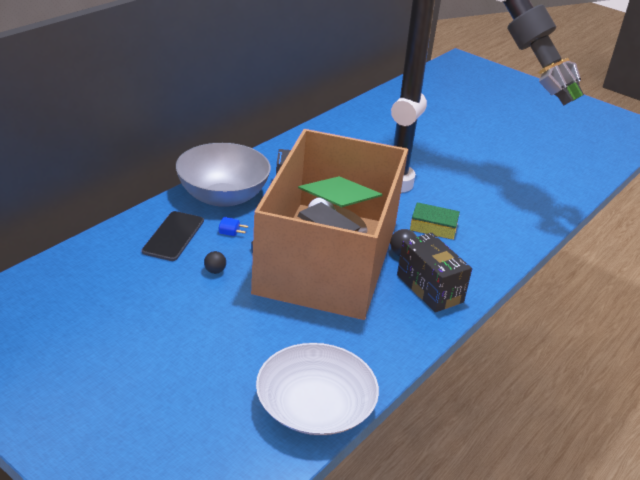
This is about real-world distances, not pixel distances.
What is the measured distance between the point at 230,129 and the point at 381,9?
57.8cm

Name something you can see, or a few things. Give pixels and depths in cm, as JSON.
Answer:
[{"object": "plug", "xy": [230, 227], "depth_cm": 150.3}, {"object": "phone", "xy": [173, 236], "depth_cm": 148.6}]

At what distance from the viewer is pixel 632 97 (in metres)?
4.30

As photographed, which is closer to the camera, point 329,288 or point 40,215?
point 329,288

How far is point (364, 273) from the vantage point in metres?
1.30

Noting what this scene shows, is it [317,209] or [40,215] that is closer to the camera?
[317,209]

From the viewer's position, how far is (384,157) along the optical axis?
1508 mm

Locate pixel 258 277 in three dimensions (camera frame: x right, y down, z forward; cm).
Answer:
(-10.4, 6.3, 135.9)

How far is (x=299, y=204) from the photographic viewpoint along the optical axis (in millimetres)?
1607

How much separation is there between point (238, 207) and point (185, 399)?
51.2cm

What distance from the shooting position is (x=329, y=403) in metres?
1.19

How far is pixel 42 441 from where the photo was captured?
1.10 m

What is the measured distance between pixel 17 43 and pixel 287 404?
72.3 centimetres

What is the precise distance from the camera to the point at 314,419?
1163 mm

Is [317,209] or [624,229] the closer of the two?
[317,209]

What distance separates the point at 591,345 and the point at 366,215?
4.620 ft

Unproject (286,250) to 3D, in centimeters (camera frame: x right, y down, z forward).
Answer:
(-5.4, 1.7, 131.2)

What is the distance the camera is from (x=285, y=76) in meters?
1.91
